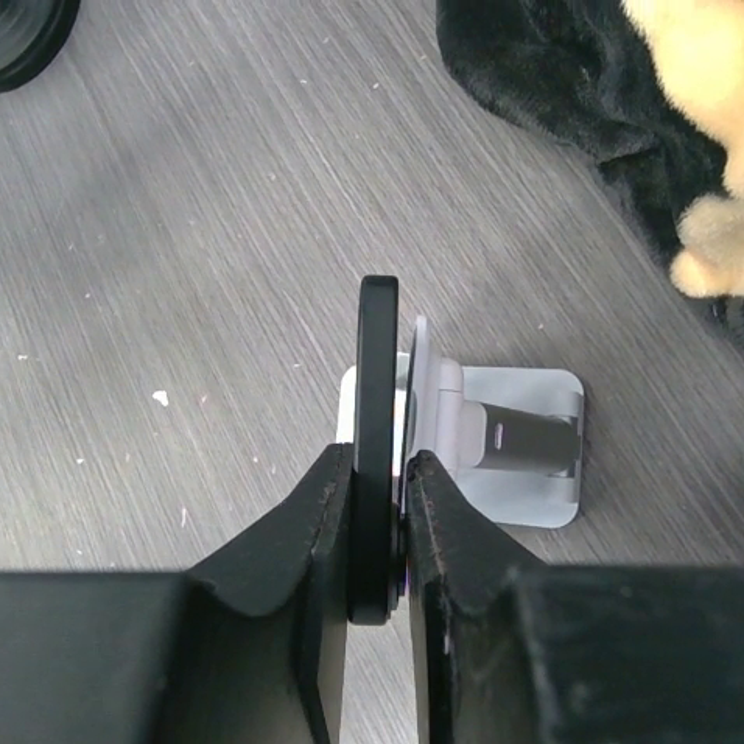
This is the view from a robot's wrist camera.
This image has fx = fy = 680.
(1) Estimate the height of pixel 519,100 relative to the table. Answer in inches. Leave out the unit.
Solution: 2.3
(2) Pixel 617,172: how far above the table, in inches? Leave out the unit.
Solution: 1.7
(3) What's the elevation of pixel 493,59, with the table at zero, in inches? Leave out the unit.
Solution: 2.4
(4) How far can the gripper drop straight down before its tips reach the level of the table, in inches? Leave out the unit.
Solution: 6.2
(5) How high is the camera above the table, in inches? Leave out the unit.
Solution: 11.7
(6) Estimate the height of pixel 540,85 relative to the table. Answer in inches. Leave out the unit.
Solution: 2.4
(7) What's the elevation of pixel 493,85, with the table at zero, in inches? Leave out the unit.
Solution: 2.3
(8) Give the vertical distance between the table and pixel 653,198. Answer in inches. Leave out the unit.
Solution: 1.8
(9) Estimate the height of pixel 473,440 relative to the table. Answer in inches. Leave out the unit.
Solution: 3.3
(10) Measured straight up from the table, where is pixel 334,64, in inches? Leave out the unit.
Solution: 0.0
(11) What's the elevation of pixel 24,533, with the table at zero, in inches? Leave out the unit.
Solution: 0.0
